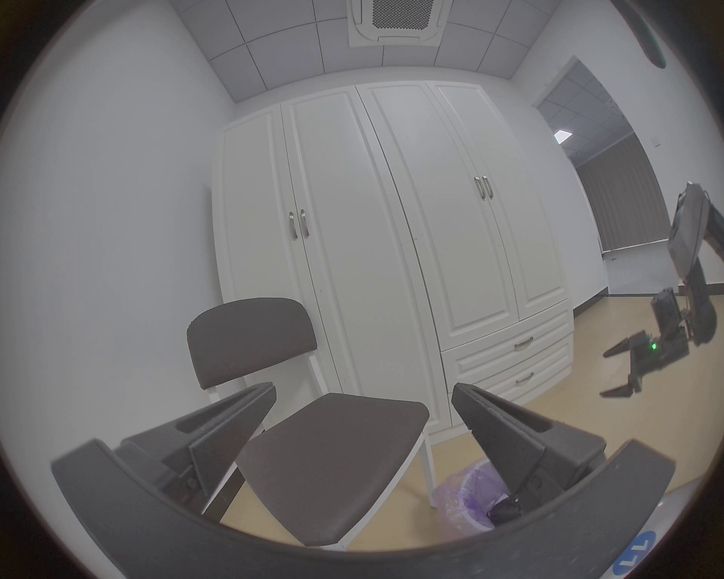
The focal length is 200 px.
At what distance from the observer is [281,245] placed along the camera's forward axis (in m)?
0.710

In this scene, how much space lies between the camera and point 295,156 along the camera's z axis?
2.361 ft

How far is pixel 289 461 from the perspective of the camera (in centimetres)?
30.6

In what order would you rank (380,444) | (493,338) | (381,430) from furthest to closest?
(493,338) → (381,430) → (380,444)

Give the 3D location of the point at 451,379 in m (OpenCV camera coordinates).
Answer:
(0.356, 0.354, 0.697)

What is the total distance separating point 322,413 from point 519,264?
0.945 meters

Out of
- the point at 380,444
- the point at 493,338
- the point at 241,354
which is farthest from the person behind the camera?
the point at 493,338

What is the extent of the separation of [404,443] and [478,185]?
95.3 cm

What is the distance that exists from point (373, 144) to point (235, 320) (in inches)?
33.21

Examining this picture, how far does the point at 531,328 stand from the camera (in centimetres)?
69.4

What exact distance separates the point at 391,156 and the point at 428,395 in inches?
38.87

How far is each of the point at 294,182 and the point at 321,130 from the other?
29.3 centimetres

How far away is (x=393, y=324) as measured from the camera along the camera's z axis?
0.704 m

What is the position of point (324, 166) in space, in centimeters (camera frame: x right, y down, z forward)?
(-15.2, -51.1, 71.8)

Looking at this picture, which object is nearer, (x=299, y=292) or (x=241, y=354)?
(x=241, y=354)

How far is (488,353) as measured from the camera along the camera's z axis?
2.284ft

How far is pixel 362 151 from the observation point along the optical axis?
719 millimetres

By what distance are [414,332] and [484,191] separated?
2.228ft

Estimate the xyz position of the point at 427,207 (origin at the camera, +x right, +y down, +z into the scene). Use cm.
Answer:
(25.6, -32.6, 71.3)

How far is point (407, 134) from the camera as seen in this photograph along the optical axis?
72.0cm

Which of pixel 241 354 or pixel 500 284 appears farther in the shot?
pixel 500 284

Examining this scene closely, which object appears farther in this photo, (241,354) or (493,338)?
(493,338)

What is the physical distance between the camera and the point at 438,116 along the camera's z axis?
72.1 cm
